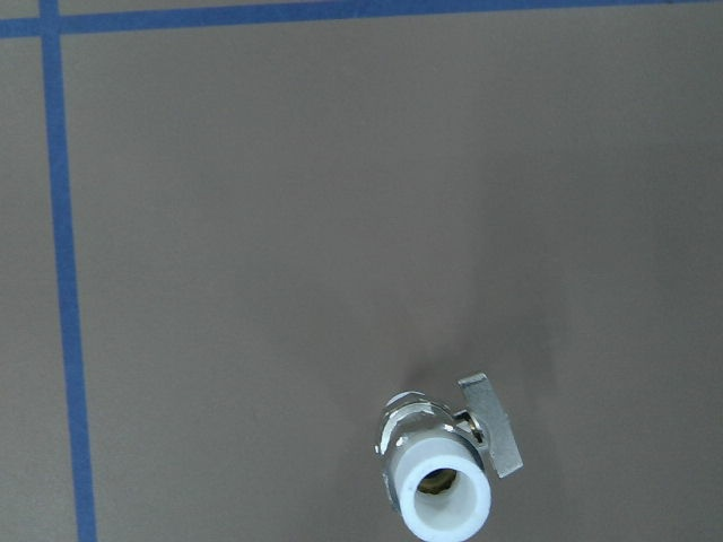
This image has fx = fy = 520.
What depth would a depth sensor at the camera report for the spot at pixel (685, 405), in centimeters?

About 29.0 centimeters.

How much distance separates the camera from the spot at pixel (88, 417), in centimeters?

28.0 centimeters.

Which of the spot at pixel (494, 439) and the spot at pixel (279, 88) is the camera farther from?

I'd go with the spot at pixel (279, 88).

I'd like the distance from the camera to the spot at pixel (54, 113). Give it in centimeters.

Looks like 27.5 centimeters.

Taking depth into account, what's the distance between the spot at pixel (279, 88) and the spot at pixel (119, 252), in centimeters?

About 12.2 centimeters, straight-line.

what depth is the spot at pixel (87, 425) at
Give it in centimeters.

Looks like 28.0 centimeters.

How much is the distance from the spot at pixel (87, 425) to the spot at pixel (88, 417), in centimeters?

0.4 centimeters or so.

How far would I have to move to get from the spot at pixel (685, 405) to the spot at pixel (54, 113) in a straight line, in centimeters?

Looks like 37.6 centimeters.

